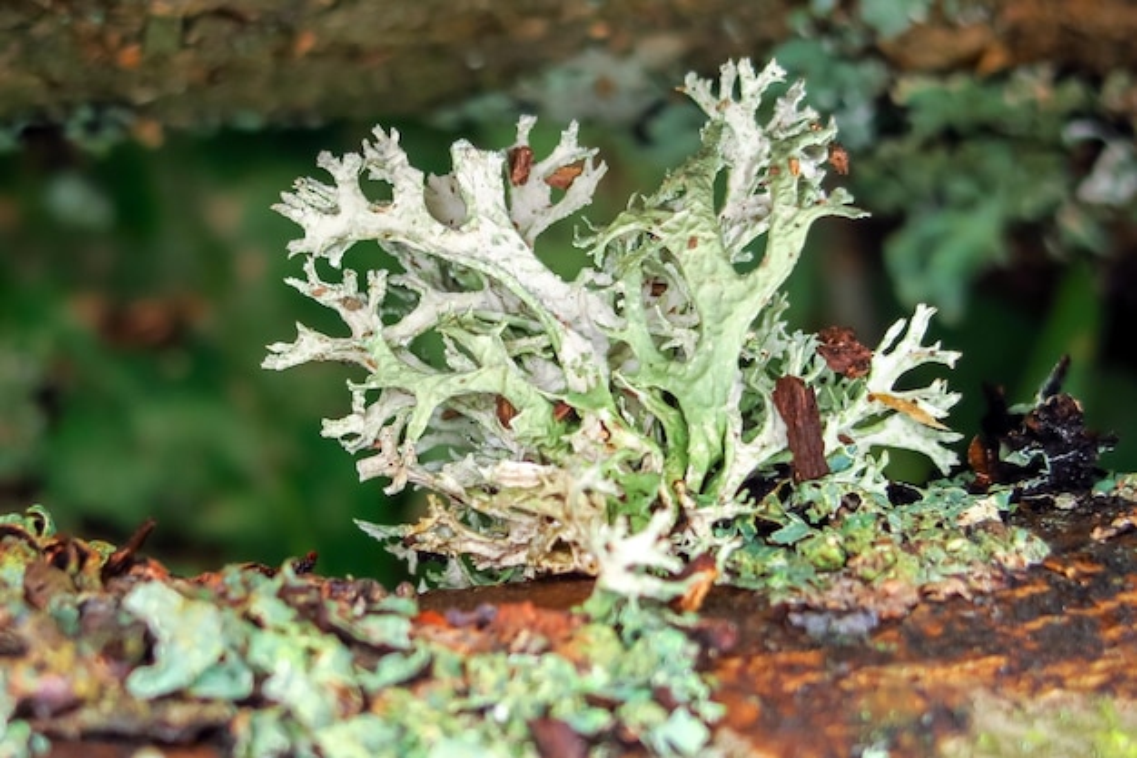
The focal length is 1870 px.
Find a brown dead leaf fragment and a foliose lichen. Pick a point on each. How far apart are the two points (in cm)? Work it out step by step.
Brown dead leaf fragment: pixel (801, 428), depth ≈ 13.9 cm
Foliose lichen: pixel (602, 349), depth ≈ 14.2 cm
Offset across the image ≈ 1.6 cm
Depth offset = 14.2 - 13.9 = 0.3 cm
Distance = √(offset across the image² + depth offset²) = √(1.6² + 0.3²) = 1.6 cm
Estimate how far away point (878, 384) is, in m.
0.143
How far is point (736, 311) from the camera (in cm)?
13.7
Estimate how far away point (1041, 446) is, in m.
0.151
